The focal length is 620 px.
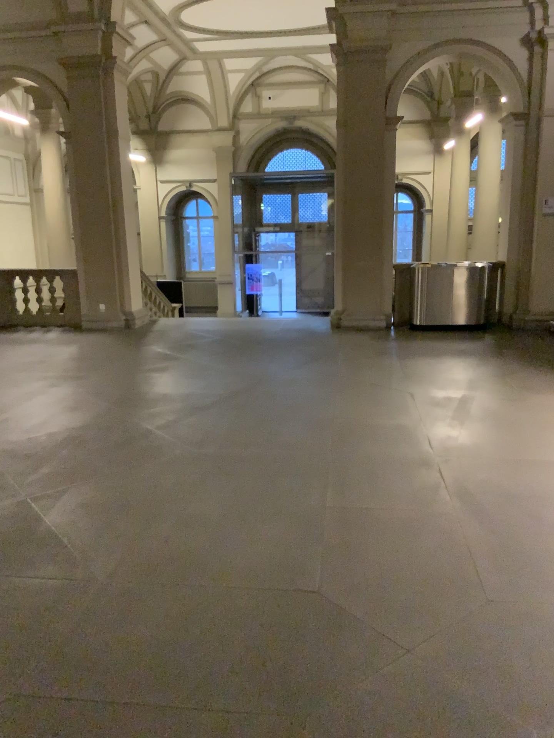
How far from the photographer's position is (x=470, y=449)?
440 cm

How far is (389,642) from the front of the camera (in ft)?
7.76

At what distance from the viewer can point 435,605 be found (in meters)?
2.59

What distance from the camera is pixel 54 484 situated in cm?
391

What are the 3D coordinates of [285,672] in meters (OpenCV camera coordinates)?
(0.04, 1.12, 2.23)

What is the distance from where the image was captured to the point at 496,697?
2086mm

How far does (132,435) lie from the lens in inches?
190

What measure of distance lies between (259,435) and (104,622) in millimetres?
2405

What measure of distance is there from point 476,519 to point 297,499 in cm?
101

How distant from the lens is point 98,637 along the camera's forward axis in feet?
7.97

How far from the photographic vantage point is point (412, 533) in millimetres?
3211

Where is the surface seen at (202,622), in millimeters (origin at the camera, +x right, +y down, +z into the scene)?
(-301, 1069, 2514)

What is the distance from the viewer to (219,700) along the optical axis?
2105mm

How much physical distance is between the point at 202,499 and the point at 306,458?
913 millimetres

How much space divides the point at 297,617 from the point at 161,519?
116 centimetres

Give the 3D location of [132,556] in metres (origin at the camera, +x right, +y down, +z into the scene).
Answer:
(-0.70, 0.96, 3.03)

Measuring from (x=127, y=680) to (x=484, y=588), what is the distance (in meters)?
1.54
